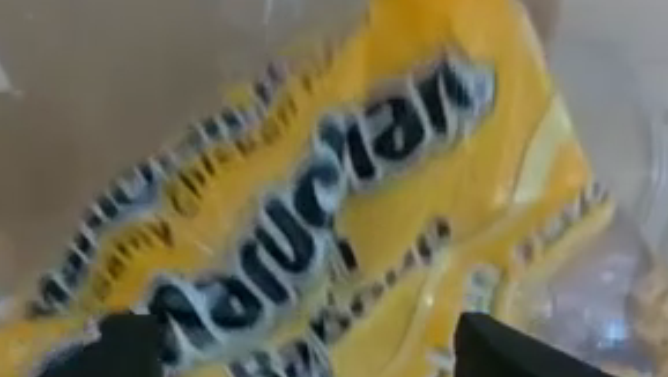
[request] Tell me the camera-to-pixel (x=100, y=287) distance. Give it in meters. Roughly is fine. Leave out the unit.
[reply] 0.11
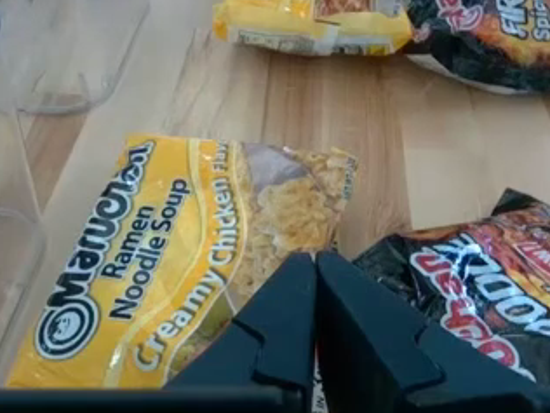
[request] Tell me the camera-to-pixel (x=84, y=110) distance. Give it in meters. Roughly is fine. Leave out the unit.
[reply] 0.31
